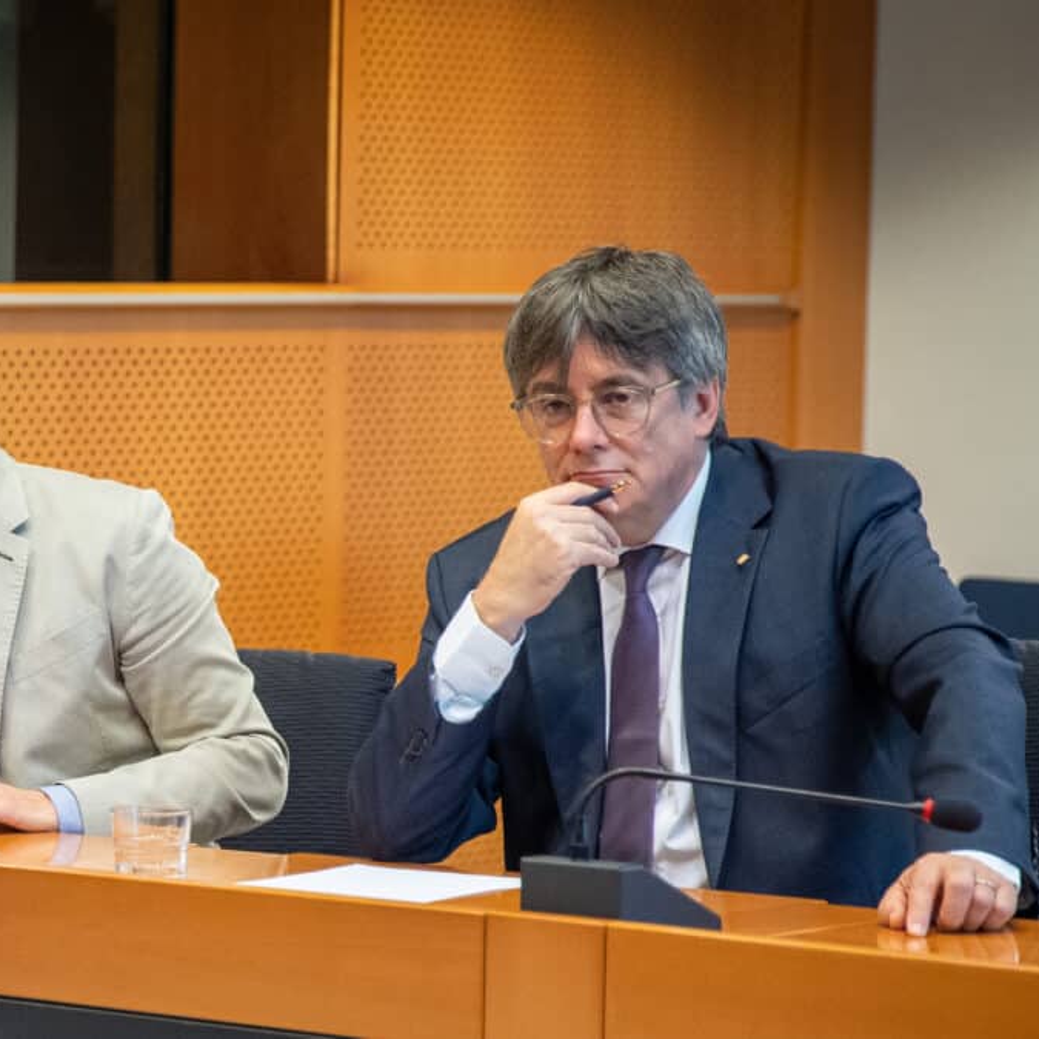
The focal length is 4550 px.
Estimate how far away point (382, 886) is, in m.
4.47
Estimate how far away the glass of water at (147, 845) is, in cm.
452.7
